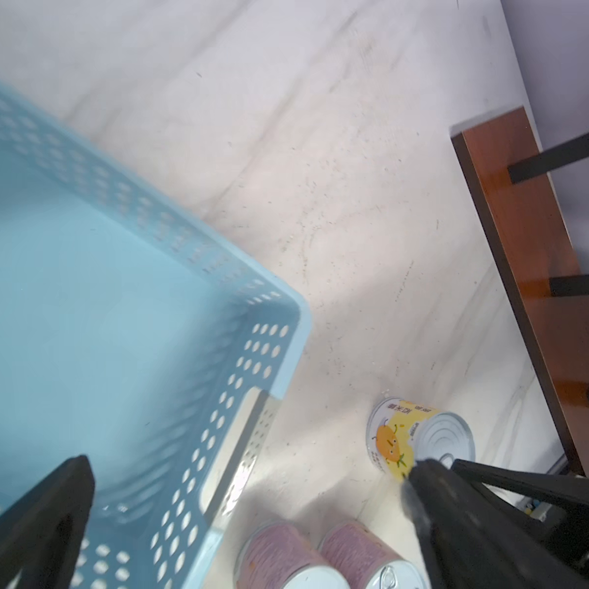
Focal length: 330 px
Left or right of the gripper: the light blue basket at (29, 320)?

Left, judging by the image.

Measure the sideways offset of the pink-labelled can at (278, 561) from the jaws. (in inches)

It comes to 0.7 inches to the right.

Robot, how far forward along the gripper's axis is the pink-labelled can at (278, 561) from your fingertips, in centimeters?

Approx. 7.6 centimeters.

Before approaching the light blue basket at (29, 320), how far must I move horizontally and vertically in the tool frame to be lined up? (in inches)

Go 6.4 inches to the left and 1.5 inches down.

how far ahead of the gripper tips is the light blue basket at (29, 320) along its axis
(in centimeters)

Close to 14.1 centimeters.

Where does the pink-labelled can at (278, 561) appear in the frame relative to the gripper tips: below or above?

The pink-labelled can at (278, 561) appears below the gripper tips in the frame.

